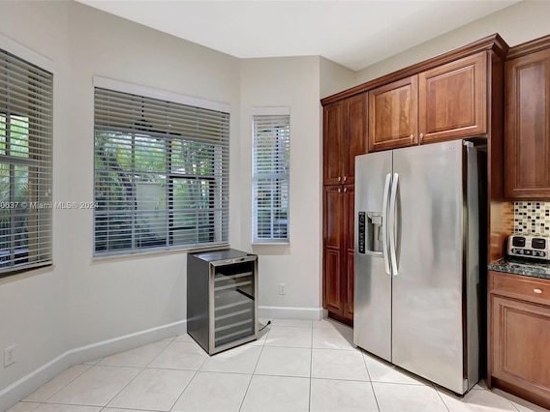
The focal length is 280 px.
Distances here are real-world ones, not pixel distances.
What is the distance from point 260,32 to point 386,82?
130 centimetres

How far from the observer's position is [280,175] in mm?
3275

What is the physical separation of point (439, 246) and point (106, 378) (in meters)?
2.67

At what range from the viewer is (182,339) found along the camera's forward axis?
284 cm

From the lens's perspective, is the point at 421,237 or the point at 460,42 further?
the point at 460,42

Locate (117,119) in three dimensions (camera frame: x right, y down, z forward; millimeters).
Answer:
(-1404, -775, 2597)

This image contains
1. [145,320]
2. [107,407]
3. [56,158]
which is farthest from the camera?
[145,320]

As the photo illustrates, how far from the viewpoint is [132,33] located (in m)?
2.64

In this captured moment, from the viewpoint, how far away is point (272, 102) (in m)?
3.28

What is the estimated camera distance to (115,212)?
259 cm

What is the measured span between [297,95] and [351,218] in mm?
1520

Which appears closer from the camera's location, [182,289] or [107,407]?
[107,407]

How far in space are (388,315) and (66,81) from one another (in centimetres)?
321

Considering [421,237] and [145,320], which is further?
[145,320]

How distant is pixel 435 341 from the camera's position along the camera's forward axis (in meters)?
1.99

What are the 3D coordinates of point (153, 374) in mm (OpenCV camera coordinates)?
(-945, 1320, 2256)

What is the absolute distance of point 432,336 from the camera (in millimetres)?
2006

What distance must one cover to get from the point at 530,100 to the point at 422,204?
1.04 m

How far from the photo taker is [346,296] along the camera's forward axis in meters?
2.99

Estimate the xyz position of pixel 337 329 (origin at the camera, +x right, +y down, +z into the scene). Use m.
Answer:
(0.67, 1.31, 2.99)

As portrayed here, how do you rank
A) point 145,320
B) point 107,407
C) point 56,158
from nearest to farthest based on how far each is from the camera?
1. point 107,407
2. point 56,158
3. point 145,320

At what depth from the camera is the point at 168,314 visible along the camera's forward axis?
288cm

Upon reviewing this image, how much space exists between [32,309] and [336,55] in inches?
142
